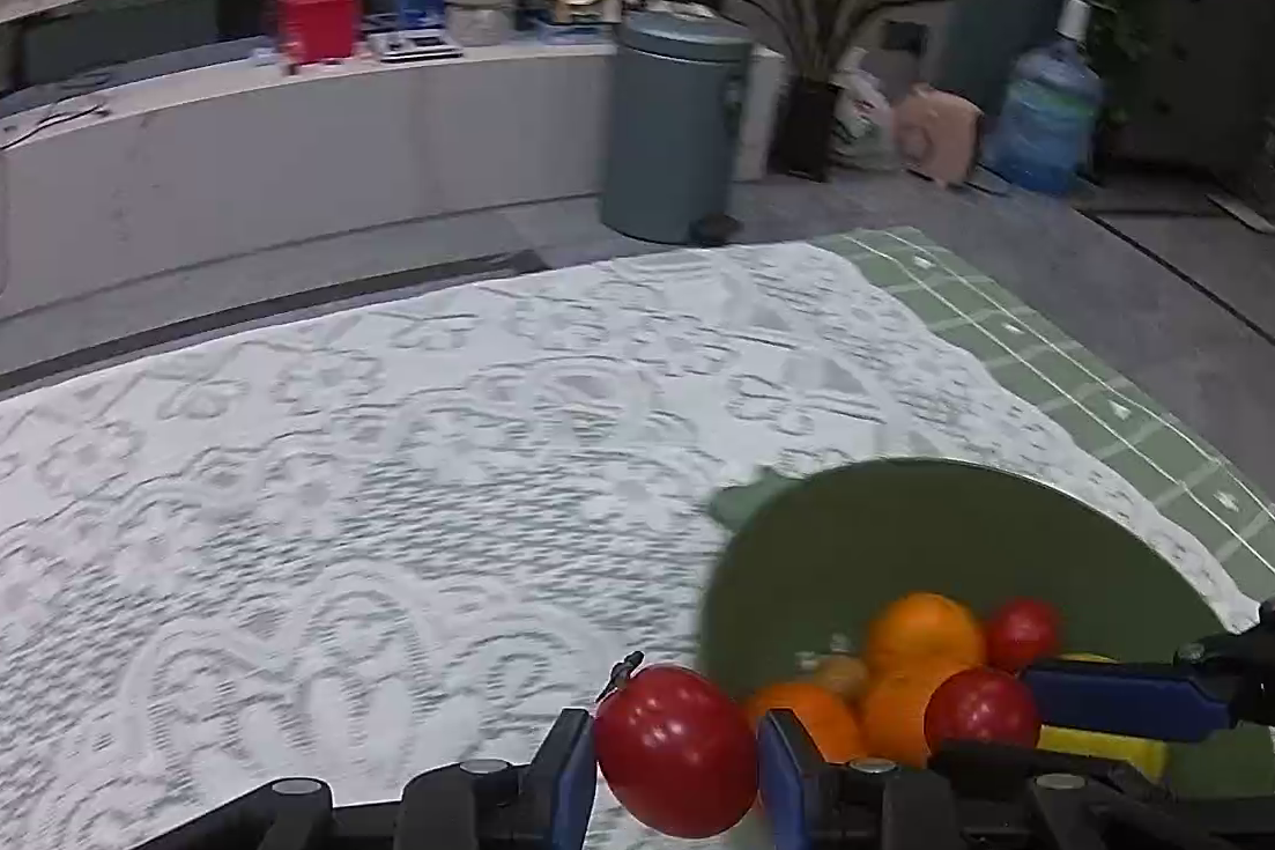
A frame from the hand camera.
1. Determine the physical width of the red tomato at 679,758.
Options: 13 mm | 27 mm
27 mm
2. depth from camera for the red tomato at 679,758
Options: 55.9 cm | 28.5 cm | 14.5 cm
14.5 cm
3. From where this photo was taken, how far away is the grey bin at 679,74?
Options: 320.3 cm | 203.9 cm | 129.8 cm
129.8 cm
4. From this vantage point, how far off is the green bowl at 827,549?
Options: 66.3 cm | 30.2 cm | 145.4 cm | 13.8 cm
30.2 cm
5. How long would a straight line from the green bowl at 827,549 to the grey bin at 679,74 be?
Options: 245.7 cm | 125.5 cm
125.5 cm
